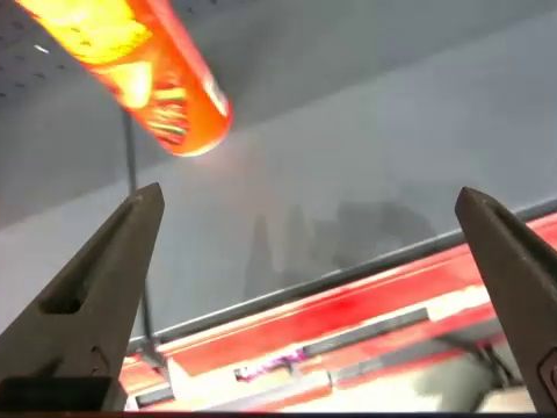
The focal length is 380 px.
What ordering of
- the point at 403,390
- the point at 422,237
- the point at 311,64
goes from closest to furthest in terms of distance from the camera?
the point at 422,237
the point at 311,64
the point at 403,390

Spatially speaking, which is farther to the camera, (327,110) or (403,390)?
(403,390)

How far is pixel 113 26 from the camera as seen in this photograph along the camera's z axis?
8.20 inches

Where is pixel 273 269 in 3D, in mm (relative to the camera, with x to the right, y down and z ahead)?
(-3, 41, 251)

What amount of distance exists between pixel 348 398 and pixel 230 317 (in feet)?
3.03

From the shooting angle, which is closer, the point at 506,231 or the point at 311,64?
the point at 506,231

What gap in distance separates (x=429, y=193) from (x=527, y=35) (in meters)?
0.15

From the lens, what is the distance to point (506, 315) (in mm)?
98

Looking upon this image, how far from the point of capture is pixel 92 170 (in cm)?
33.8

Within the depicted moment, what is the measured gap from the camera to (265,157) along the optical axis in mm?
293

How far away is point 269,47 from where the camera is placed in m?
0.34

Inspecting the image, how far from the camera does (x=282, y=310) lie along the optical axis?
240mm

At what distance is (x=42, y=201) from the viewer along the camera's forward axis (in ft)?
1.11

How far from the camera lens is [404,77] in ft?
0.95

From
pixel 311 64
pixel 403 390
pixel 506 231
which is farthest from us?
pixel 403 390

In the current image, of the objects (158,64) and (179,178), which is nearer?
(158,64)

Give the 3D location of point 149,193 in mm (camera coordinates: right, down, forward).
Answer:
(-40, -5, 118)

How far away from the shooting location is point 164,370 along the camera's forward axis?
0.865 feet

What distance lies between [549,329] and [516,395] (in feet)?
3.31

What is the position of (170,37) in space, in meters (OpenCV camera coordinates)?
(-0.066, -0.104, 0.235)

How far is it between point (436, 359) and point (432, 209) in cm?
92.4

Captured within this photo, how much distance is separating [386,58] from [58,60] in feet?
1.06

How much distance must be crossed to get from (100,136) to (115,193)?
70 mm
